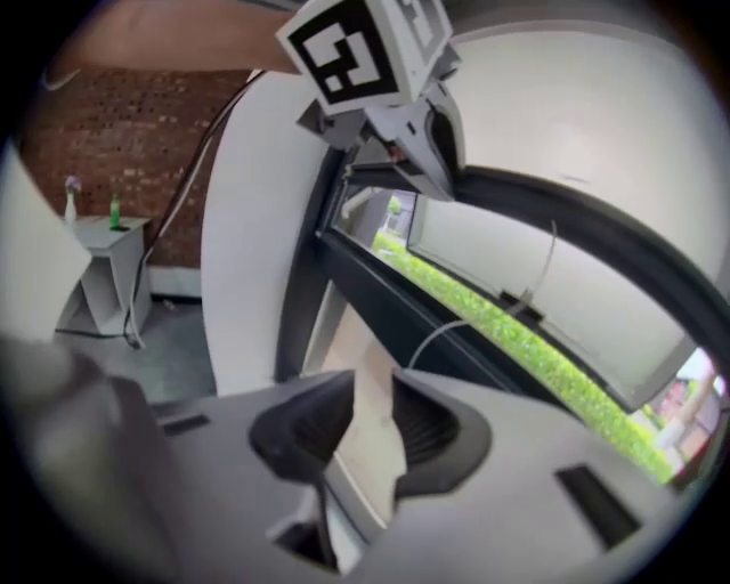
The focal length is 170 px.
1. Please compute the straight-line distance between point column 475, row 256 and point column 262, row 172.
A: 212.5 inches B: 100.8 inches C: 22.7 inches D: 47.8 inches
C
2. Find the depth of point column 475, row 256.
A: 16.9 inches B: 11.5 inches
A
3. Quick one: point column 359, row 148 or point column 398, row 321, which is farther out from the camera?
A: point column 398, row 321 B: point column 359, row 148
B
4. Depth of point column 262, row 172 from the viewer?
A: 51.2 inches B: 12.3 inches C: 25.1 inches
B
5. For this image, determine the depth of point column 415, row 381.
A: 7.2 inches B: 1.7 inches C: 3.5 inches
C
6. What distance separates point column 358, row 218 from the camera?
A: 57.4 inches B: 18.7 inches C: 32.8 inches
B
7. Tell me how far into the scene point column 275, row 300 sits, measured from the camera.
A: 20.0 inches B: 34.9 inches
A
